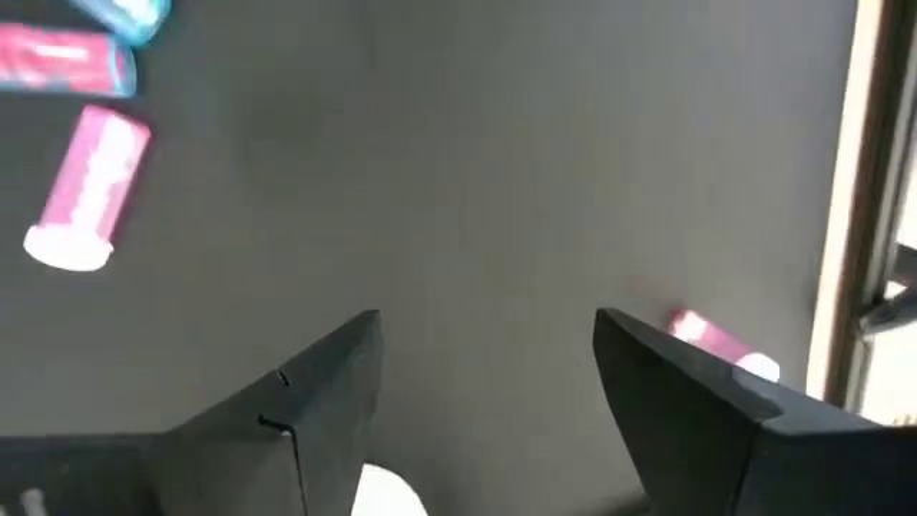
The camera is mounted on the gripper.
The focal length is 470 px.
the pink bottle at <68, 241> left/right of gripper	left
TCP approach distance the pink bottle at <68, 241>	0.09 meters
